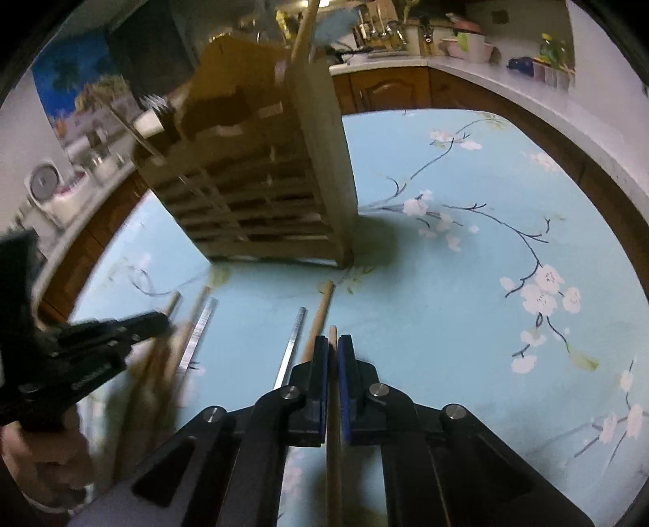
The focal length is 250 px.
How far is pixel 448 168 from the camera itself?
0.734 ft

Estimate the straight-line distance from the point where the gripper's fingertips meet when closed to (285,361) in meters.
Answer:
0.035

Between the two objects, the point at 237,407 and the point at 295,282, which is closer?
the point at 237,407

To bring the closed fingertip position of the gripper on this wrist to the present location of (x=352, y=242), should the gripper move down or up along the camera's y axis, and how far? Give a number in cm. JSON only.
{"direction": "up", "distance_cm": 6.4}

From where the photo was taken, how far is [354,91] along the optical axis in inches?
34.57

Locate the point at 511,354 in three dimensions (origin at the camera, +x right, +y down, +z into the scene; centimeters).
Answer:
(10.3, 4.3, 11.0)

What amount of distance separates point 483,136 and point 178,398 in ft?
1.464

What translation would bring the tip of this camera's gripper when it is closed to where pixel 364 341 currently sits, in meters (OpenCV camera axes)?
(0.019, 0.000, 0.012)

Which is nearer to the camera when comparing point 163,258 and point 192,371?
point 192,371

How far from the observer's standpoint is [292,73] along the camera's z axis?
8.4cm

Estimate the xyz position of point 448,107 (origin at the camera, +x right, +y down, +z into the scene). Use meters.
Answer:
(0.448, -0.650, 0.705)

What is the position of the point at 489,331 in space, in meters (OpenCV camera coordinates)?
(0.093, 0.031, 0.122)

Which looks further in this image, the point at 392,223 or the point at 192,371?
the point at 392,223

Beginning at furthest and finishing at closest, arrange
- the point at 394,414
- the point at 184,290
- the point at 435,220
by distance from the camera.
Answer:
the point at 184,290
the point at 435,220
the point at 394,414

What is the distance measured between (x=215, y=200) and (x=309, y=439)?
15.5 cm

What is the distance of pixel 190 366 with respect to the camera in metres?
0.158

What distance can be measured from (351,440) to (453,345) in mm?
91

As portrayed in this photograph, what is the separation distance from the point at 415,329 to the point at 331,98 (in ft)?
0.490

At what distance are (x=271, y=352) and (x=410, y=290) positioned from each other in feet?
0.317

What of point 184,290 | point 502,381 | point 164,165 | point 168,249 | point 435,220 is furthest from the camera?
point 168,249

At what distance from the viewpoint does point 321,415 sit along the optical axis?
68 millimetres

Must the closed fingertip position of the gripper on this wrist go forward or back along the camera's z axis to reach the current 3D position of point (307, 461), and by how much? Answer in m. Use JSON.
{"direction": "back", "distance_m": 0.024}

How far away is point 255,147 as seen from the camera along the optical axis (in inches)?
4.43

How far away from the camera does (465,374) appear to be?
0.113m

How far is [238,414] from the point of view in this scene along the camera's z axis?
6.6 cm

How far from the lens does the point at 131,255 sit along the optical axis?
294 mm
